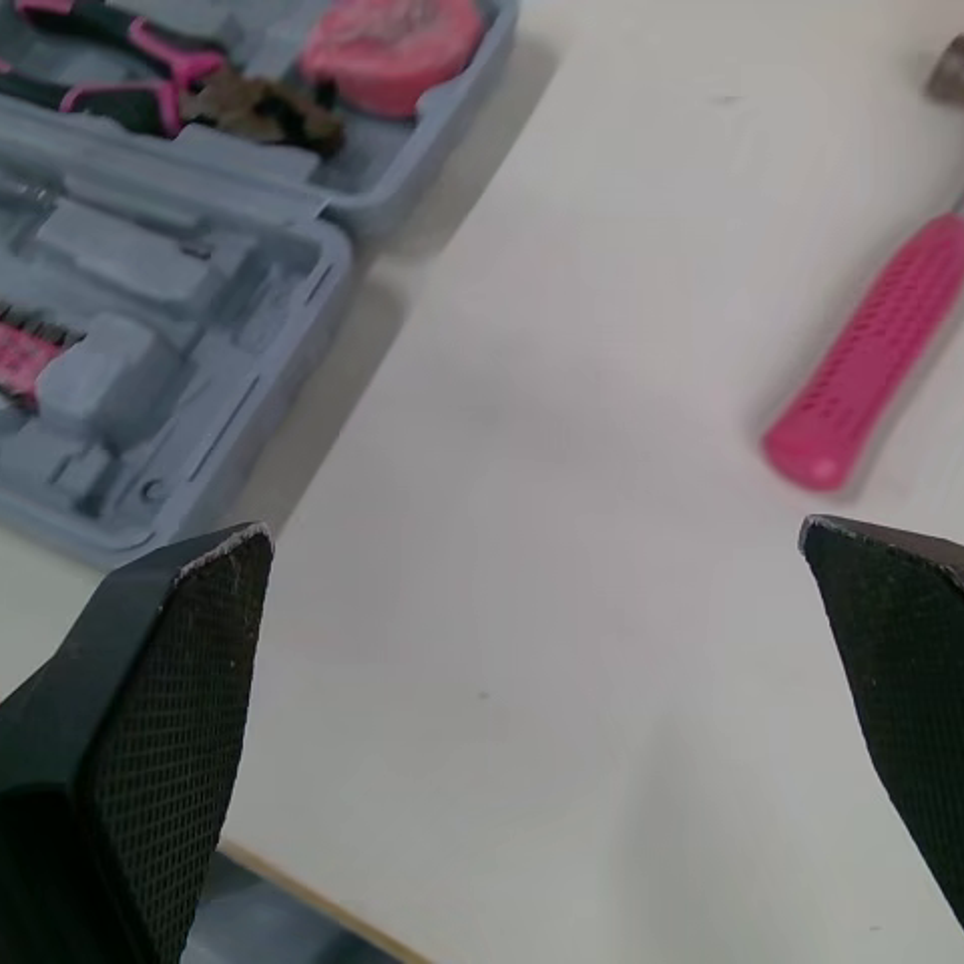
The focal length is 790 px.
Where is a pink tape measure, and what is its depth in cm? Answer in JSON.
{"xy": [384, 51], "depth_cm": 26.2}
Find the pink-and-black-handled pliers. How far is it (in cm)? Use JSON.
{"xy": [197, 89], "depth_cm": 27.7}
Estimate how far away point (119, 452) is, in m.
0.218
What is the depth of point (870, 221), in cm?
24.6
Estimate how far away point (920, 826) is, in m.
0.077
